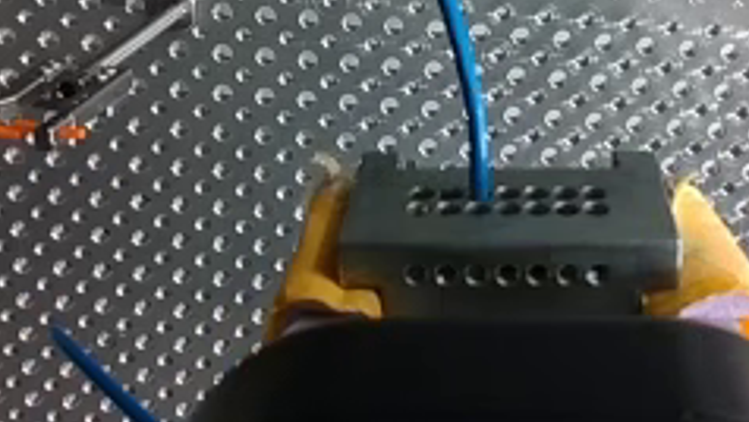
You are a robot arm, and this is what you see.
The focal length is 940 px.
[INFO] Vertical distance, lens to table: 17 inches.
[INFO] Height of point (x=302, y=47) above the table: 0 inches.
